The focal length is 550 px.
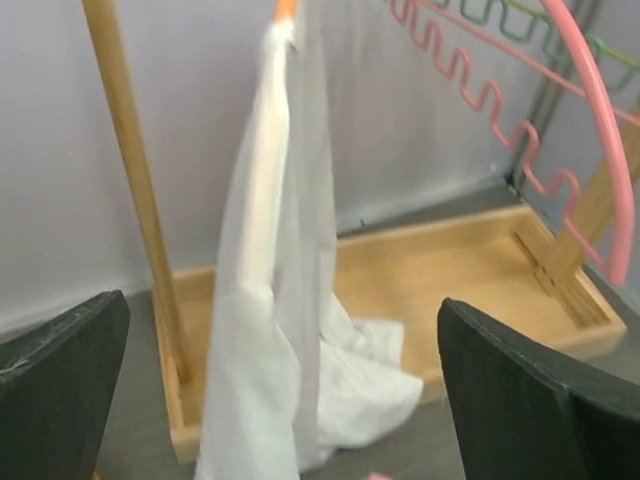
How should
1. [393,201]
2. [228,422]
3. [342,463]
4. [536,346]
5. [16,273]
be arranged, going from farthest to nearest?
[393,201] > [16,273] > [342,463] > [228,422] > [536,346]

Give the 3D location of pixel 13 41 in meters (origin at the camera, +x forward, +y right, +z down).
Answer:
(0.505, -0.291, -0.189)

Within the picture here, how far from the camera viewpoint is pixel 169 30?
567 mm

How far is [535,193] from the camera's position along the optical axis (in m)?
0.989

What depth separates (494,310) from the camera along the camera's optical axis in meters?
0.772

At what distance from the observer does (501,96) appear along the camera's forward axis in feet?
2.791

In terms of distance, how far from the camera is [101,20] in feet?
1.029

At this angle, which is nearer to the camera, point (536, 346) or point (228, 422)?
point (536, 346)

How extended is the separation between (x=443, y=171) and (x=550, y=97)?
7.75 inches

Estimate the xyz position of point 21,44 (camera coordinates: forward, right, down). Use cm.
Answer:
(50.9, -28.5, -18.7)

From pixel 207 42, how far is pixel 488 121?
497 mm

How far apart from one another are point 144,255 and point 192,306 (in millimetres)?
100

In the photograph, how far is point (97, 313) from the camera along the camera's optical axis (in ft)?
0.402

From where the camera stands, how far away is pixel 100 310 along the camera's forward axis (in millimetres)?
125

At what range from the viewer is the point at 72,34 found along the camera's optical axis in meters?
0.526

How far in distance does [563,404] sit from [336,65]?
654 mm

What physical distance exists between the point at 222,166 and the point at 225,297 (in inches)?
19.18

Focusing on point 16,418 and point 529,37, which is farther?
point 529,37

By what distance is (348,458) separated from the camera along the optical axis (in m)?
0.618

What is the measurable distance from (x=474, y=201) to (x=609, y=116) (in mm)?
639

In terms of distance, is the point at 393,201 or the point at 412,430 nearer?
the point at 412,430

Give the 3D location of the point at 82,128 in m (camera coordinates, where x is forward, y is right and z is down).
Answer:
(0.594, -0.263, -0.123)

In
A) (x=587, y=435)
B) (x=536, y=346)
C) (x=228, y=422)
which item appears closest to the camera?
(x=587, y=435)
